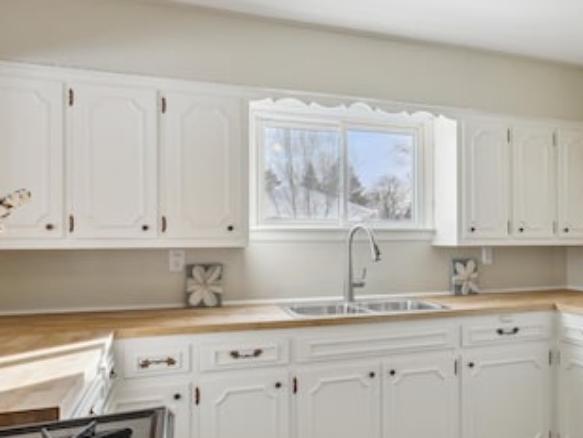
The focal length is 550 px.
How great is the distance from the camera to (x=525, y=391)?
8.84ft

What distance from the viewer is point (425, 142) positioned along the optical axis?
3.36m

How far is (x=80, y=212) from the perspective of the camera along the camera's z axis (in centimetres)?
265

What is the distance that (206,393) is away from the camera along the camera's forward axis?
2373 mm

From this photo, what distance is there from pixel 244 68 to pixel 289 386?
1.59 meters

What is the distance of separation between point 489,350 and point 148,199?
1.82 metres

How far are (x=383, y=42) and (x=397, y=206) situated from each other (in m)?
0.95

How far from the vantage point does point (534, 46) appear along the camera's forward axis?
3.05 m

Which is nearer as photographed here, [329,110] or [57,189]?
[57,189]

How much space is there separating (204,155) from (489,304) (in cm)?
162

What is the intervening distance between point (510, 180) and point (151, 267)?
6.75 feet

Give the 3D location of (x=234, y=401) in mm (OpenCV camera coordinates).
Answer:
(-225, 779, 2391)

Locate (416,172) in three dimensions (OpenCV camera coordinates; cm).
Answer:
(79, -29, 336)

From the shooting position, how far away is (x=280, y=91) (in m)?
2.92

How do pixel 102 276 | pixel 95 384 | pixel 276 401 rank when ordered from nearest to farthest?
pixel 95 384
pixel 276 401
pixel 102 276

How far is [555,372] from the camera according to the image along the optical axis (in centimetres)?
274

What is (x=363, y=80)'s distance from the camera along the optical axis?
3044 millimetres

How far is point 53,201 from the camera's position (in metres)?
2.63

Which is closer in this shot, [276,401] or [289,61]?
[276,401]

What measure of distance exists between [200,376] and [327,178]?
1378 mm

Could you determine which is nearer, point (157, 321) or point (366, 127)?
point (157, 321)

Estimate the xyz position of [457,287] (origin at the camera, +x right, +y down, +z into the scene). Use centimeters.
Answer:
(102, 42, 322)

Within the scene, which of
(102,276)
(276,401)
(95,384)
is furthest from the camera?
(102,276)
